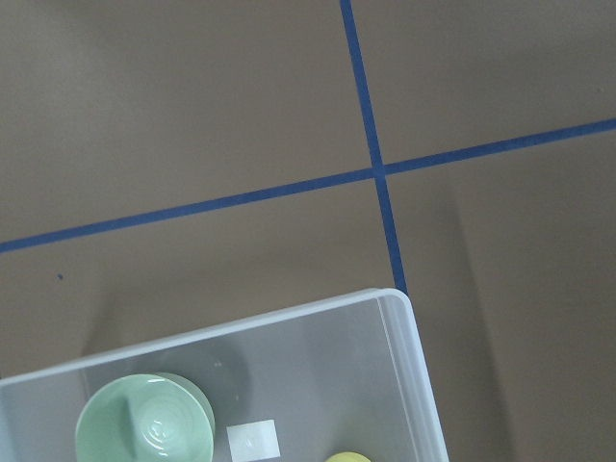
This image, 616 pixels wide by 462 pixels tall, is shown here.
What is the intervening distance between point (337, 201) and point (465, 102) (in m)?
0.14

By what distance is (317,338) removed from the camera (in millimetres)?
407

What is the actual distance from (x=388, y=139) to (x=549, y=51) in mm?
162

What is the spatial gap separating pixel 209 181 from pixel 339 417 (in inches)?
9.70

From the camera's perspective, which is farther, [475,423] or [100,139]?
[100,139]

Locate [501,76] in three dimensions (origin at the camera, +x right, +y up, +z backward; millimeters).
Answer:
(173, 141, -400)

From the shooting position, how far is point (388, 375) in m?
0.40

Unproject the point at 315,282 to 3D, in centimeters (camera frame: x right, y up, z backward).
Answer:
(0.6, -4.5, -40.9)

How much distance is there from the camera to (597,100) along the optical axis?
0.39 m

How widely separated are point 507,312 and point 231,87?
1.061 ft

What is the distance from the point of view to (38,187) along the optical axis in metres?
0.43

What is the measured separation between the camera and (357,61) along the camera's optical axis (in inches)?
16.14

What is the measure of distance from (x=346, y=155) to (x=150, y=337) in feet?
0.81

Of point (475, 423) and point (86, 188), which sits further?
point (86, 188)

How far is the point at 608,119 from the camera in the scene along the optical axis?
1.289 feet

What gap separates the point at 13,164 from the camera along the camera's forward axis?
1.416 ft

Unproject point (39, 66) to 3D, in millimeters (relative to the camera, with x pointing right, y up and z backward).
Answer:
(-260, 162, -432)

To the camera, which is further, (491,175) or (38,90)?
(38,90)

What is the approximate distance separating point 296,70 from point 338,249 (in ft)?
0.56

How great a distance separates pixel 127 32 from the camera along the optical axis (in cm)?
42.6

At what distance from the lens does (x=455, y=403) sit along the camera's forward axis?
0.40 meters
